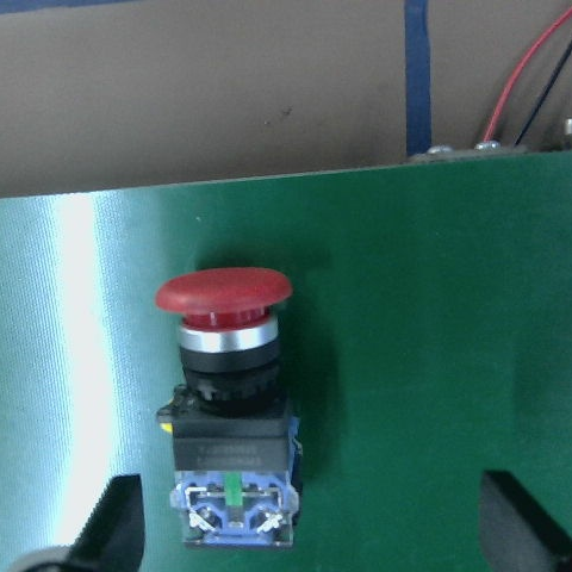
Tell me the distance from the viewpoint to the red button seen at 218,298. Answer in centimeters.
About 15.4cm.
